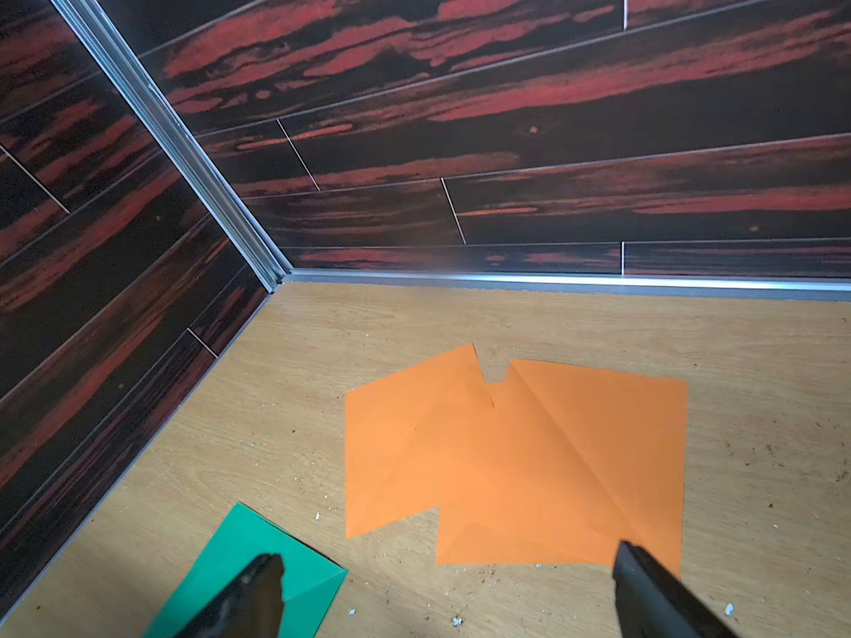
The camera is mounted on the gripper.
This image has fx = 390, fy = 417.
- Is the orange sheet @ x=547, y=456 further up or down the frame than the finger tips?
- up
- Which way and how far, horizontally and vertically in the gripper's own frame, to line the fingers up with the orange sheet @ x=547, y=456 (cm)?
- right by 10.8 cm / down by 18.5 cm
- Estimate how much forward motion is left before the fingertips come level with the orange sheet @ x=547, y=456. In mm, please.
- 252 mm
